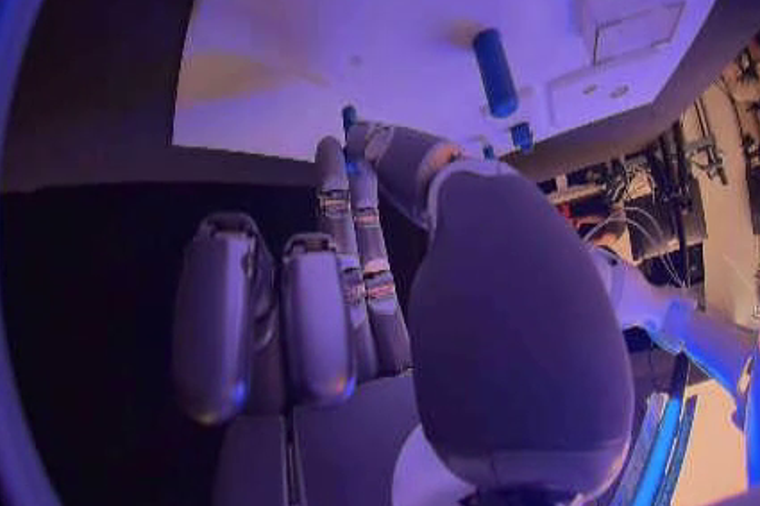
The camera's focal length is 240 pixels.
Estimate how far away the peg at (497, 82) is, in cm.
11.9
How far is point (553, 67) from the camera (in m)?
0.16
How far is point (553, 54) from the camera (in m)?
0.15
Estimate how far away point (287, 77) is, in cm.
11.8
